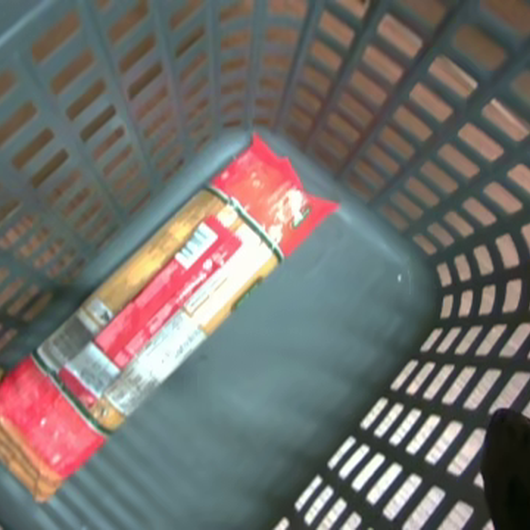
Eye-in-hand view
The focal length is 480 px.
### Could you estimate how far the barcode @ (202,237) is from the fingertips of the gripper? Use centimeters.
Roughly 26.0 centimeters

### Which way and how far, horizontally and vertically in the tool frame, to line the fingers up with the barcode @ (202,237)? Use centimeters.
1.4 centimeters to the left and 6.3 centimeters down

